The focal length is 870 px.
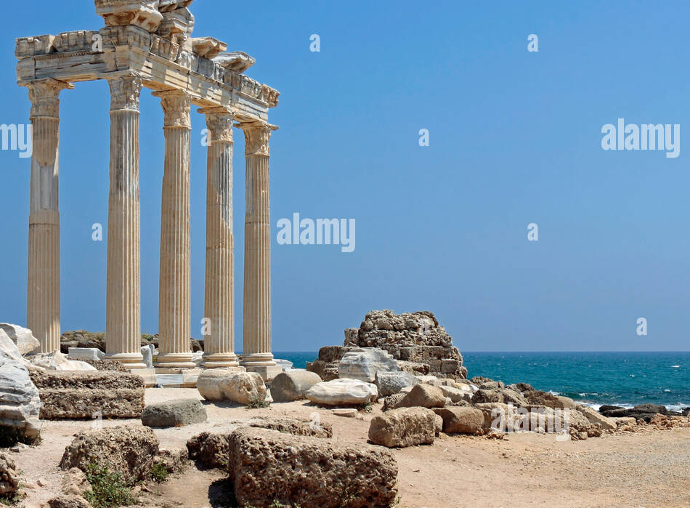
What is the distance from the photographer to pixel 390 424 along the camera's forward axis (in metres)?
13.5

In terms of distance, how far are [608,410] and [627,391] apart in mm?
25357

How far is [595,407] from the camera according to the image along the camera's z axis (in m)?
37.4

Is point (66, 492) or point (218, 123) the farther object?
point (218, 123)

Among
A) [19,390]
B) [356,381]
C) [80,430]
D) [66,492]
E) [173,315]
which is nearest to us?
[66,492]

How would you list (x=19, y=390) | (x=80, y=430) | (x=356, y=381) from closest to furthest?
(x=19, y=390)
(x=80, y=430)
(x=356, y=381)

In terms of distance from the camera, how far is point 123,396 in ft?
45.0

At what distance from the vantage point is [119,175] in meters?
20.2

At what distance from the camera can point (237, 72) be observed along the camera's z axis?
81.6 feet

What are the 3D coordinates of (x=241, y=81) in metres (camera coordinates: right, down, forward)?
(-2.93, -4.86, 24.54)

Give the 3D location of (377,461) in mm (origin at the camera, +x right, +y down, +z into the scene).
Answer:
(359, 2316, 9672)

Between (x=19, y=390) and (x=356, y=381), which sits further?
(x=356, y=381)

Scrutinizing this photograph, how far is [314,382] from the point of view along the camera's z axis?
1882 centimetres

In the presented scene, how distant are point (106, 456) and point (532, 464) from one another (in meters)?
7.25

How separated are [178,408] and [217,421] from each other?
95cm

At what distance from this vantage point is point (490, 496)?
433 inches

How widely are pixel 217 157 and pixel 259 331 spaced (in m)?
5.31

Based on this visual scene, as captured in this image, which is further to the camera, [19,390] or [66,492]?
[19,390]

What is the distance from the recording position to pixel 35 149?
67.3 feet

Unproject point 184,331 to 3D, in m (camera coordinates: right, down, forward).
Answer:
(-4.08, 1.96, 21.96)

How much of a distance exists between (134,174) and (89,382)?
26.1 feet

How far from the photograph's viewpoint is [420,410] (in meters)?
14.2

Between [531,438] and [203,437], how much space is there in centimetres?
762
